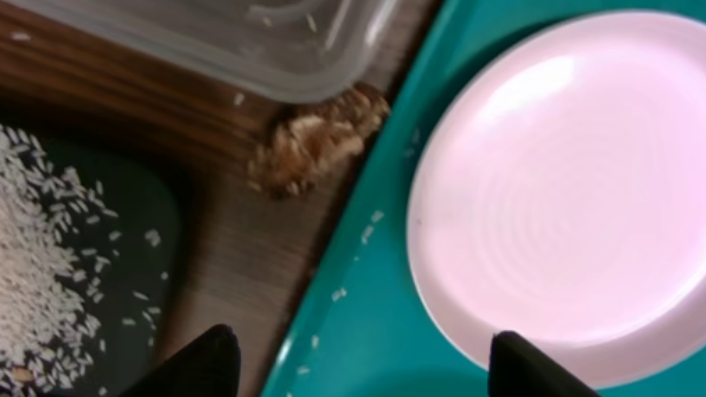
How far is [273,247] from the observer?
0.232 metres

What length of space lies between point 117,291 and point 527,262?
212 mm

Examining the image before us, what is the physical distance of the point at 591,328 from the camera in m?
0.250

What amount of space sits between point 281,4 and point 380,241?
121 millimetres

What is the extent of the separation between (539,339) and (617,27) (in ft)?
0.544

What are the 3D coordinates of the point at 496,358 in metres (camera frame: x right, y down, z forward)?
(0.030, 0.033, 0.093)

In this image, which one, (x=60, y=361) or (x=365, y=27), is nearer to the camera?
(x=365, y=27)

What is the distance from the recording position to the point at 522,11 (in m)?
0.200

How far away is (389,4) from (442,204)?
96 millimetres

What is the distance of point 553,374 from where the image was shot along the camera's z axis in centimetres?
7.2

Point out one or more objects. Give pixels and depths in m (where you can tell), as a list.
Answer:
- black tray [165, 238]: 0.226 m
- teal serving tray [379, 284]: 0.240 m
- clear tub [273, 70]

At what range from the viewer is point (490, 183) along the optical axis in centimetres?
22.1

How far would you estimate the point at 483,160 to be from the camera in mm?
218

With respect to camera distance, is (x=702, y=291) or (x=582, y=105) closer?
(x=582, y=105)

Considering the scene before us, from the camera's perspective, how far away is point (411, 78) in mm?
207

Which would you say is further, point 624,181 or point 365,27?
point 624,181

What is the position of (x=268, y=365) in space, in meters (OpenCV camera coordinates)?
(-0.047, 0.093, 0.254)

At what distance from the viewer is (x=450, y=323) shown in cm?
23.6
